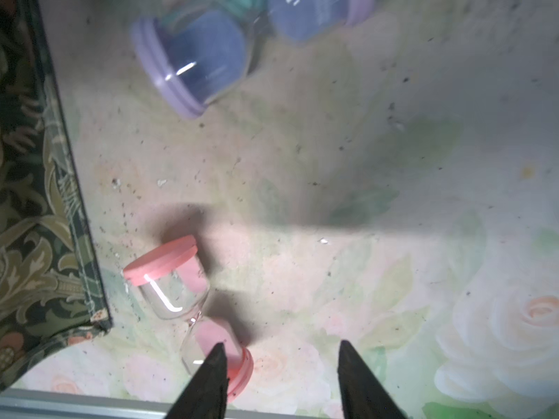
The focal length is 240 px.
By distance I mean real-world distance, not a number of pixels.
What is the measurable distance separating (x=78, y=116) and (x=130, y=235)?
3.05 inches

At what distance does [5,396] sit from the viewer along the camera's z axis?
21.3 centimetres

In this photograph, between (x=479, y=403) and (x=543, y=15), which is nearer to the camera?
(x=543, y=15)

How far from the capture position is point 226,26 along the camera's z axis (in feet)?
0.37

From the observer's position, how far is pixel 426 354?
17.7 centimetres

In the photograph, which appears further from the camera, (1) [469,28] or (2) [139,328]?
(2) [139,328]

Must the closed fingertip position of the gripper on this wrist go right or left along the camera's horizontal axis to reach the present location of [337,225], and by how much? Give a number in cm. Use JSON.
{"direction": "right", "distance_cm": 4.0}

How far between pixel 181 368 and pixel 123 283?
8.2 cm

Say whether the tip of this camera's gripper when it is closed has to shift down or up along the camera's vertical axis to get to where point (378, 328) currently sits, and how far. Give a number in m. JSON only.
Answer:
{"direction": "down", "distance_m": 0.029}

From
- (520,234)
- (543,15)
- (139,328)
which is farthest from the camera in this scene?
(139,328)

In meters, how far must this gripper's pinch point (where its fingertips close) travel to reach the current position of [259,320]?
0.09

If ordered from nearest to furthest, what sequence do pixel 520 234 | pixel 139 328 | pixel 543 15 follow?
pixel 543 15 → pixel 520 234 → pixel 139 328

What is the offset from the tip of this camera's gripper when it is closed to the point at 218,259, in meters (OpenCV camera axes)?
(-0.042, -0.019, 0.072)

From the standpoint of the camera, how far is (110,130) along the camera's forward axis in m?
0.15

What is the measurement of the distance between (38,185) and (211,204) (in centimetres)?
11.1

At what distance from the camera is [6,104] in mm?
134

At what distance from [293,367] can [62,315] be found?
0.17 metres

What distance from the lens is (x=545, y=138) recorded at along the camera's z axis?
0.14 m

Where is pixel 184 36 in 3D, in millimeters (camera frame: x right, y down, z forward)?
(-44, -75, 110)

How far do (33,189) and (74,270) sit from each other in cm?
5.7

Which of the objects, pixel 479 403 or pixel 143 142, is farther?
pixel 479 403

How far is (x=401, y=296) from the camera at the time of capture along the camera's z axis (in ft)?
0.55

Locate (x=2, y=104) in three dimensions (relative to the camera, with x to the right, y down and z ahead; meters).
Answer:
(-0.160, -0.057, 0.133)

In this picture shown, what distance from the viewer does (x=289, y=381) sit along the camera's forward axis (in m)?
0.19

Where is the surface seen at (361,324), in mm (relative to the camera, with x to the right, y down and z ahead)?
(60, 79, 174)

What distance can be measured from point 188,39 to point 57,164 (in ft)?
0.40

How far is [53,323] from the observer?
0.521 feet
